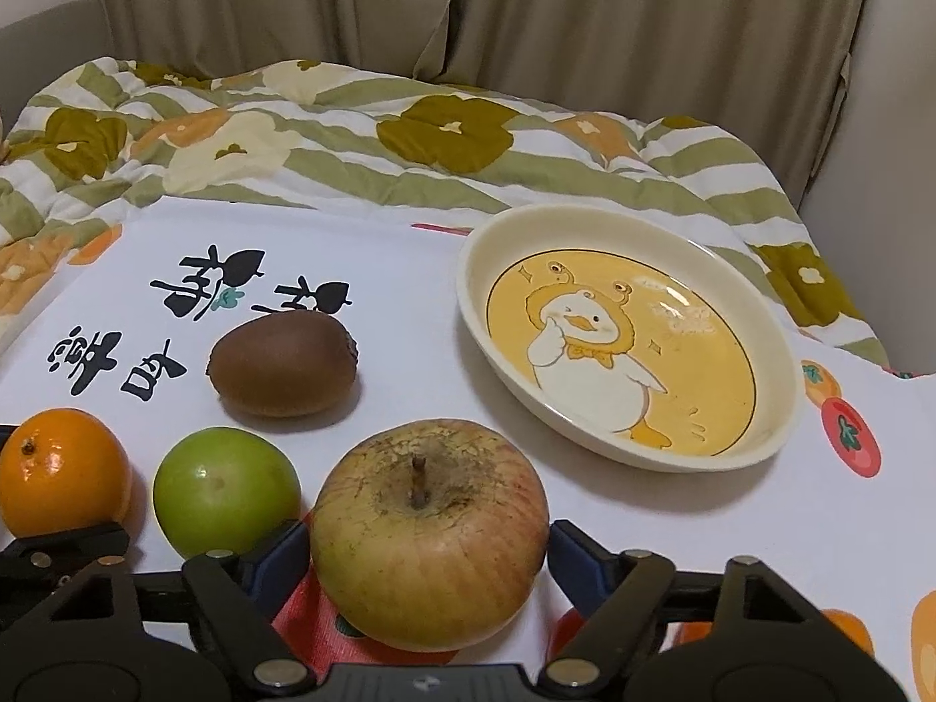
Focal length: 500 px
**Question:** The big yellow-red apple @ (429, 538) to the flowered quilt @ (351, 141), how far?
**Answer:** Approximately 84.2 centimeters.

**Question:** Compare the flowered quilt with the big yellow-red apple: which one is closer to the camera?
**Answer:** The big yellow-red apple.

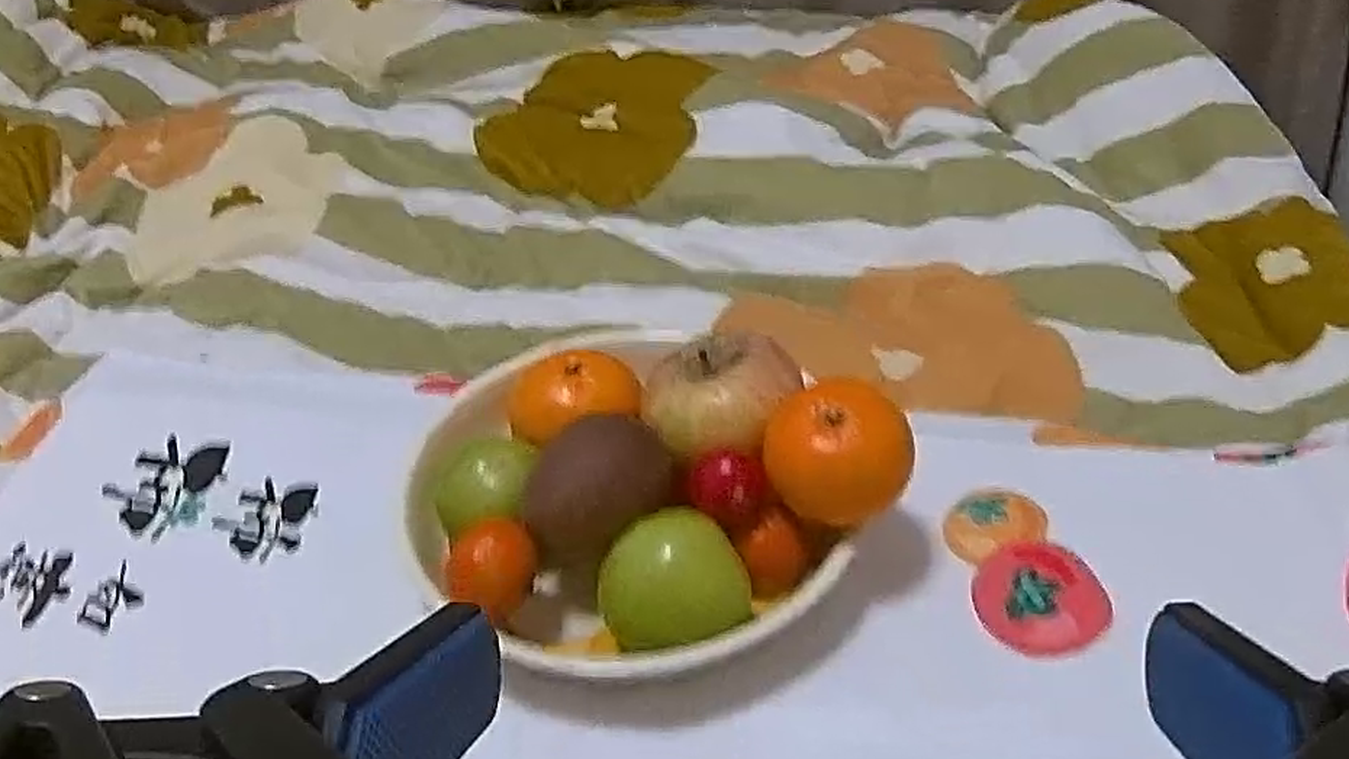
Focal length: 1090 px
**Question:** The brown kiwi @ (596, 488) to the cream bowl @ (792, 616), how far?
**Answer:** Approximately 8.7 centimeters.

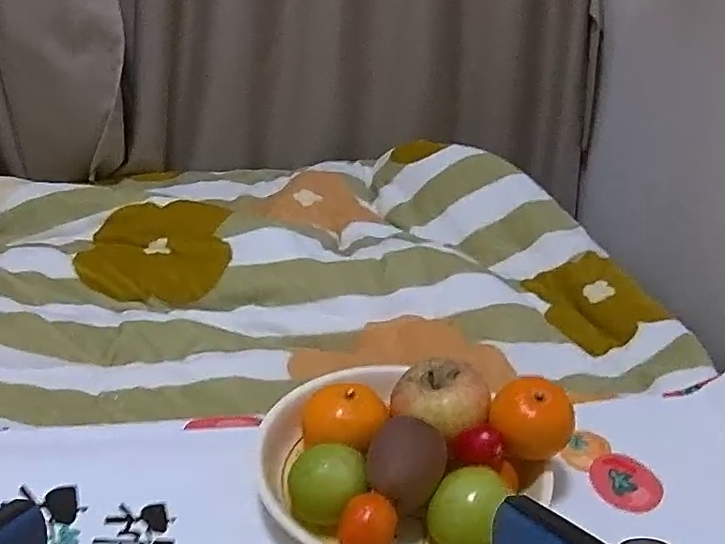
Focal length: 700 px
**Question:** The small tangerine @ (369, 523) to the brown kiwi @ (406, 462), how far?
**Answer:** Approximately 4.6 centimeters.

